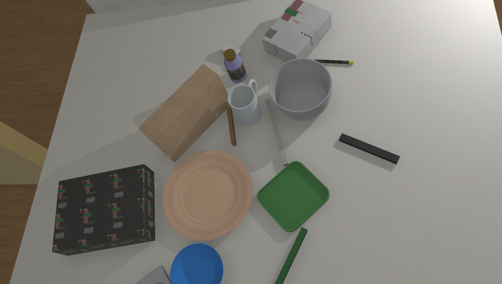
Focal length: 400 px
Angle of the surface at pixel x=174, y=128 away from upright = 0°
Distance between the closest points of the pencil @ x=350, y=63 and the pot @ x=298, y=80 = 4.8 cm
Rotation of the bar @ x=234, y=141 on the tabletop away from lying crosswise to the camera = 82°
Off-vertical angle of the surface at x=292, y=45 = 90°
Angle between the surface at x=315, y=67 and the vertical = 4°
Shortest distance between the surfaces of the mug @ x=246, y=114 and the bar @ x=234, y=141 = 0.9 cm
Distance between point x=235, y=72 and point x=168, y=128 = 24.2 cm
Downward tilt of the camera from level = 63°
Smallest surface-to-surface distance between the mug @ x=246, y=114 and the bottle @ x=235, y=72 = 5.3 cm
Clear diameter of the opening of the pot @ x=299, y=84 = 14.3 cm
